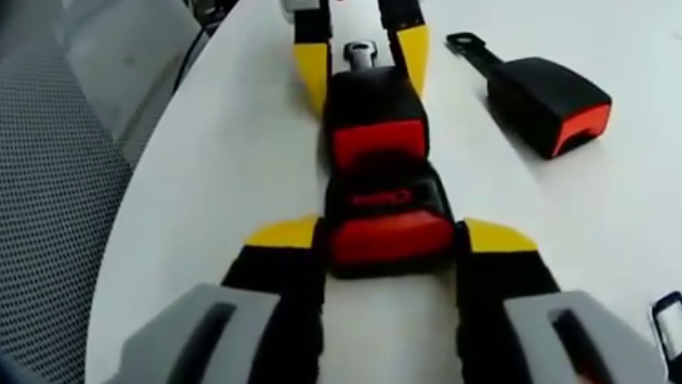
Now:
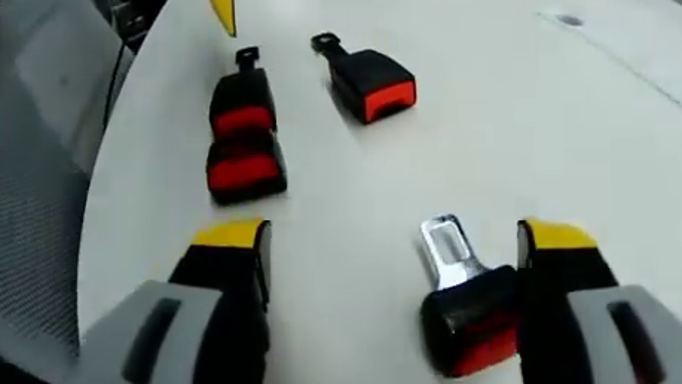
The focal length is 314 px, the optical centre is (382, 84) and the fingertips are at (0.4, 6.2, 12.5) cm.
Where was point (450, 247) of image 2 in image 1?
[676, 331]
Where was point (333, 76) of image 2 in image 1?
[492, 89]
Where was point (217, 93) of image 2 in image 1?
[332, 95]
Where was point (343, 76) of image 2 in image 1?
[522, 92]
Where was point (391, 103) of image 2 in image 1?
[581, 132]
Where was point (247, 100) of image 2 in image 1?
[387, 112]
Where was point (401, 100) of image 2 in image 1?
[590, 128]
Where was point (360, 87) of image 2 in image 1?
[553, 108]
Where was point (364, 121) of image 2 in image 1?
[548, 153]
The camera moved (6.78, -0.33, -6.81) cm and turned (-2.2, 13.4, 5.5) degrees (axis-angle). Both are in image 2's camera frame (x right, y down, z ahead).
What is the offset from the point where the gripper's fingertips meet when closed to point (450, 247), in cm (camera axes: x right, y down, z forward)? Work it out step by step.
In image 1: (676, 331)
Lens distortion: too large to triangulate
Depth ≈ 14.6 cm
Right of the camera ≈ 3.6 cm
Down from the camera ≈ 8.5 cm
From the fingertips = (right, down, depth) - fingertips = (3.6, 8.5, 14.6) - (0.4, 6.2, 12.5) = (3.2, 2.3, 2.1) cm
Between the fingers? no
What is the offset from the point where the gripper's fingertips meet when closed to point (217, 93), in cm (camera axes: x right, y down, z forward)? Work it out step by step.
In image 1: (332, 95)
Lens distortion: too large to triangulate
Depth ≈ 22.0 cm
Right of the camera ≈ -12.8 cm
Down from the camera ≈ 0.6 cm
From the fingertips = (right, down, depth) - fingertips = (-12.8, 0.6, 22.0) - (0.4, 6.2, 12.5) = (-13.2, -5.6, 9.5) cm
Between the fingers? no
